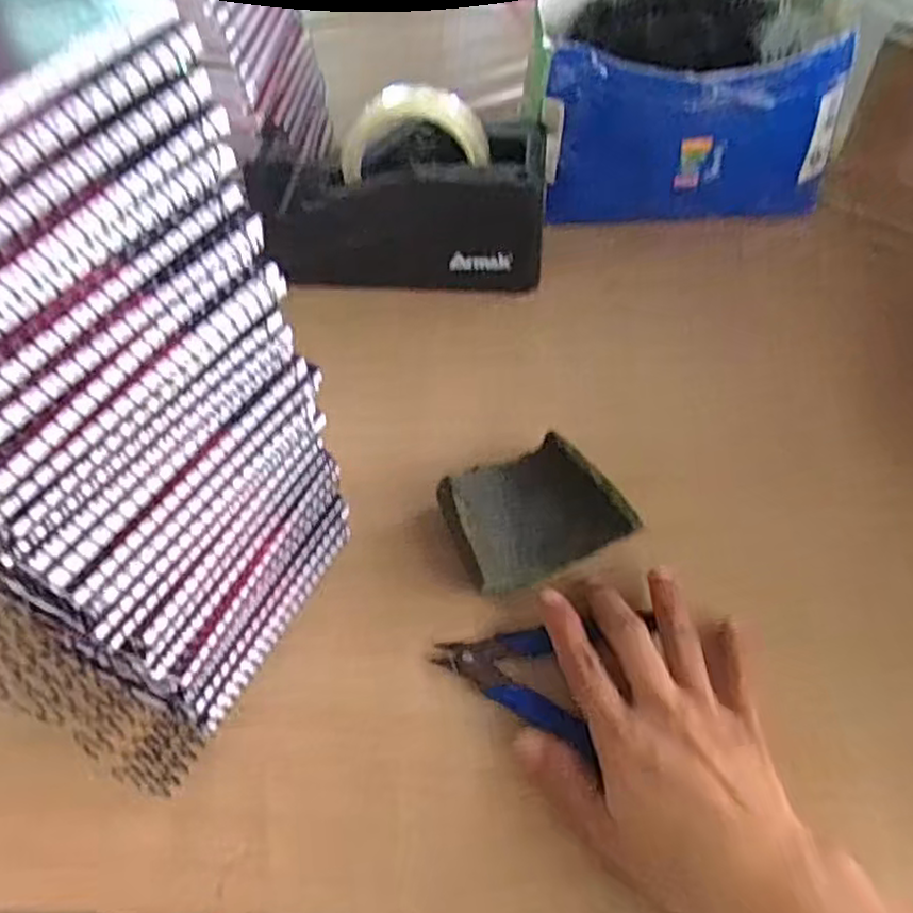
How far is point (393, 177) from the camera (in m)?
0.47
